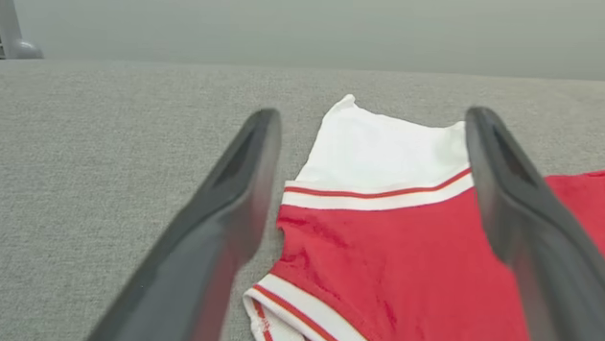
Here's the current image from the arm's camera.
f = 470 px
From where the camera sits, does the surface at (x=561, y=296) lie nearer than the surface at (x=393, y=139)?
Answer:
yes
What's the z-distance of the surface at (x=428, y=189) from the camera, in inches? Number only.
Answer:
12.7
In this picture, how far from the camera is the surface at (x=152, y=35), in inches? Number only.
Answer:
26.9
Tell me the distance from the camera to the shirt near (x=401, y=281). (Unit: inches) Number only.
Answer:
10.7
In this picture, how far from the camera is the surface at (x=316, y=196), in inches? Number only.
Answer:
12.1
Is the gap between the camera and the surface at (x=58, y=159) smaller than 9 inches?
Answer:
no
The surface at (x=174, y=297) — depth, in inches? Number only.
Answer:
2.7
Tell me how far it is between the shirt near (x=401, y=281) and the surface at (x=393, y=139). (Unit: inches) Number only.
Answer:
5.0
